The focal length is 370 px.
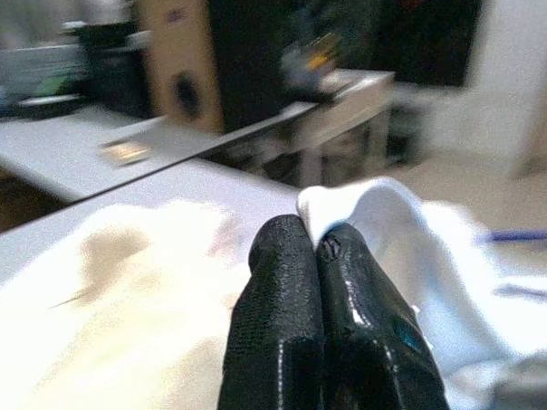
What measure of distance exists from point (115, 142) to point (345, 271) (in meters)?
0.85

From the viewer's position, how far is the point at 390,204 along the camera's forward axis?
0.10 meters

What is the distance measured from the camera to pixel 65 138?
862 millimetres

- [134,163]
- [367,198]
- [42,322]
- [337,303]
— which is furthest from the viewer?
[134,163]

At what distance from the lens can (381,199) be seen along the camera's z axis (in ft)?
0.33

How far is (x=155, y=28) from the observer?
0.88 metres

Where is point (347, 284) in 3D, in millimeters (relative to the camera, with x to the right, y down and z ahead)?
(13, 14, 64)

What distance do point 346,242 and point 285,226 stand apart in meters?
0.01

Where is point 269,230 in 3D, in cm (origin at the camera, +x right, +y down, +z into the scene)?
(-0.1, 0.6, 8.4)

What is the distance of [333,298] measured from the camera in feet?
0.21

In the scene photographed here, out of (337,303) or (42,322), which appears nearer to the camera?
(337,303)

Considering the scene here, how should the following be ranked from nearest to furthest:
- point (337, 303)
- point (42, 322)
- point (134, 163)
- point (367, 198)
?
point (337, 303)
point (367, 198)
point (42, 322)
point (134, 163)

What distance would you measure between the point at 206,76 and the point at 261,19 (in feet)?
0.62

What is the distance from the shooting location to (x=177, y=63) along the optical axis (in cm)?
87.8

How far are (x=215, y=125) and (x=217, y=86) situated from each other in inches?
3.69

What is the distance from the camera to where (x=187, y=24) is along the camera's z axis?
31.92 inches

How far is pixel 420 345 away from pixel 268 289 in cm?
2.7

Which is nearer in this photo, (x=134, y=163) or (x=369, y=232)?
(x=369, y=232)

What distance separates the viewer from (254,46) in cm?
86.1

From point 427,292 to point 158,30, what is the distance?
94.1cm

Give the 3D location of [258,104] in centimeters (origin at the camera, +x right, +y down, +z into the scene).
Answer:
(-3.8, -25.3, 92.3)

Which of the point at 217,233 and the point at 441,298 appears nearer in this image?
the point at 441,298

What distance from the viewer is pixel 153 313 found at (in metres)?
0.24
